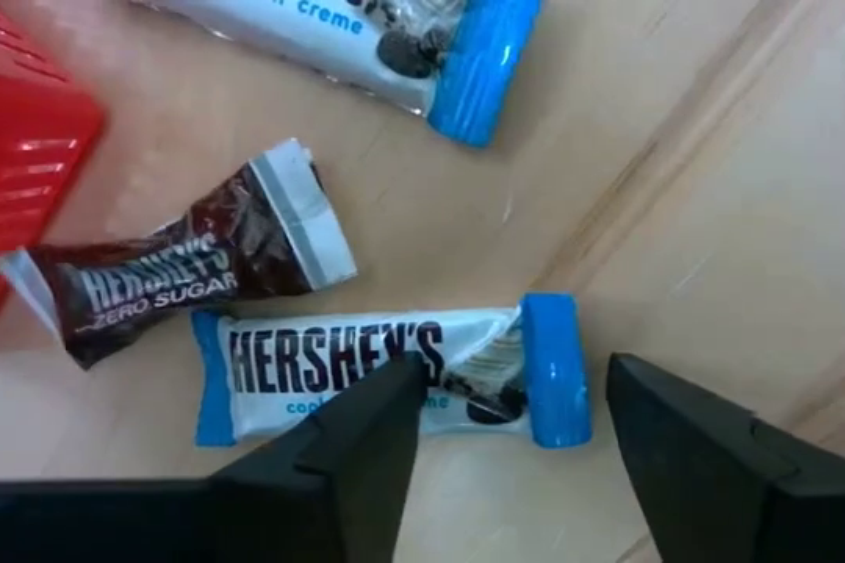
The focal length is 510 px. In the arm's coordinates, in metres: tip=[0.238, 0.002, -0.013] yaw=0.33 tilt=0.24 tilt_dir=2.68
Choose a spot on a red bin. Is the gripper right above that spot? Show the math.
Red bin: at (33, 116)
Where the gripper would land: (517, 374)
Error right in the picture ≈ -0.103 m
Error up in the picture ≈ 0.055 m
Picture right, in the arm's axes = (cos(yaw), sin(yaw)) = (cos(0.33), sin(0.33)) = (0.946, 0.324)
Picture up, in the arm's axes = (-sin(yaw), cos(yaw)) = (-0.324, 0.946)
Move = error right × picture right + error up × picture up = -0.103 × (0.946, 0.324) + 0.055 × (-0.324, 0.946) = (-0.115, 0.019) m
Target = tip + move = (0.238, 0.002) + (-0.115, 0.019) = (0.123, 0.021) m
Distance to move = √((-0.115)² + 0.019²) = 0.117 m
Lined up (within 0.02 m)? 0.117 ≥ 0.02, so no
